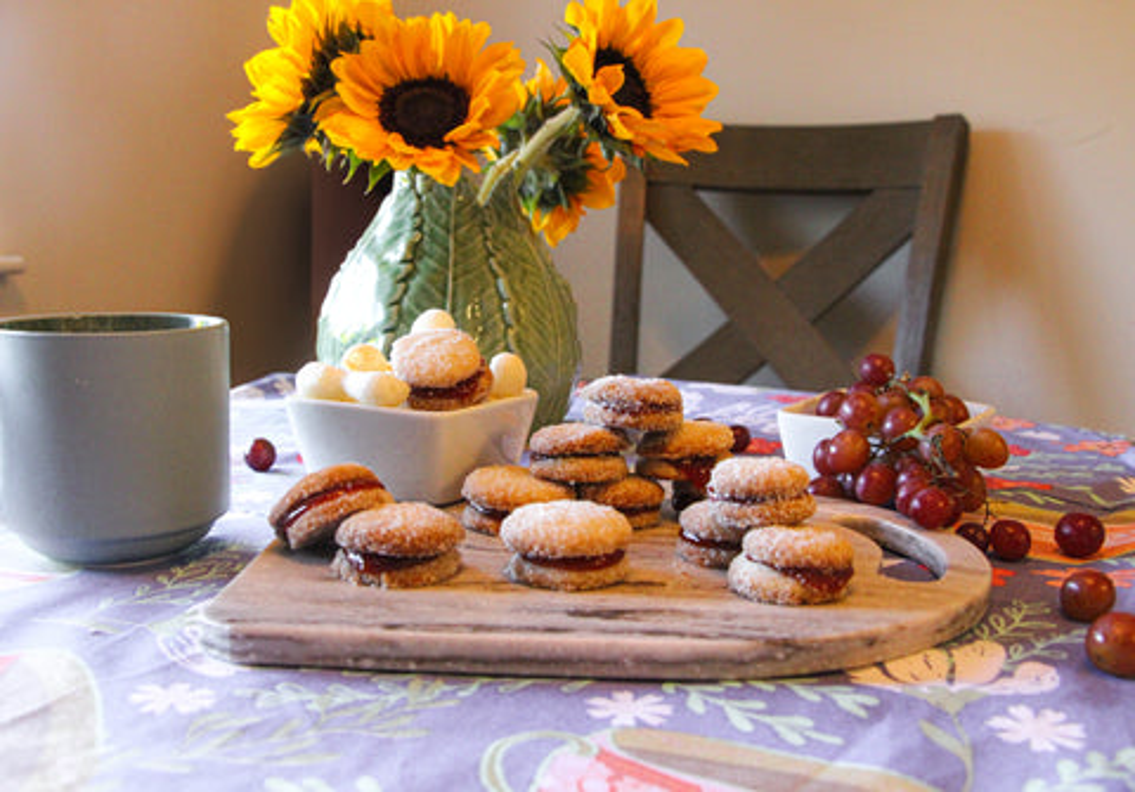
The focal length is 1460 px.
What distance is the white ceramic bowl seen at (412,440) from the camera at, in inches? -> 28.8 in or so.
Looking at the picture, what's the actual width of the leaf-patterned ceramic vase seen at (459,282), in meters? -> Maybe 0.139 m.
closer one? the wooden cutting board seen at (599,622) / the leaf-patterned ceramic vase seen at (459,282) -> That's the wooden cutting board.
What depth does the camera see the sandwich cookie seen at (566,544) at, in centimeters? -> Looks like 60.4 cm.
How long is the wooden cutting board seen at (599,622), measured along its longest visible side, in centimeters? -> Approximately 30.8 cm.
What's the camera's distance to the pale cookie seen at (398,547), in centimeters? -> I'd say 60.4 cm.
